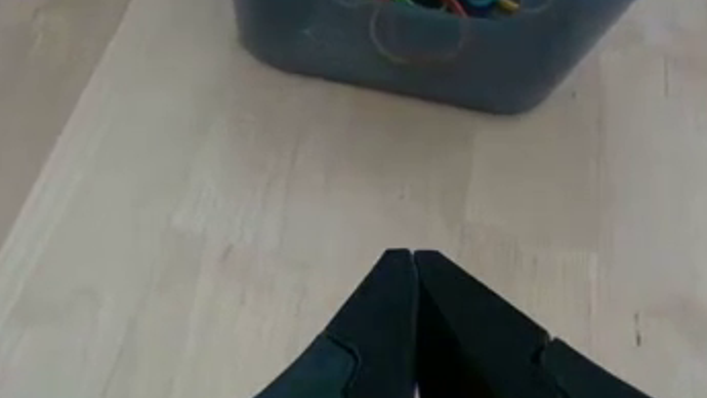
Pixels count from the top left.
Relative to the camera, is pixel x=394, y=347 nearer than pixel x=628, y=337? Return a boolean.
true

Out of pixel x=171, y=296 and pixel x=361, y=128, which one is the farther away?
Pixel x=361, y=128 is the farther one.

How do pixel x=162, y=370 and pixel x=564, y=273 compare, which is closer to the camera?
pixel x=162, y=370

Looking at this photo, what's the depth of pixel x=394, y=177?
Estimated at 23 centimetres.

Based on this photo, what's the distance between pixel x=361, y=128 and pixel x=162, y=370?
Close to 11 centimetres.

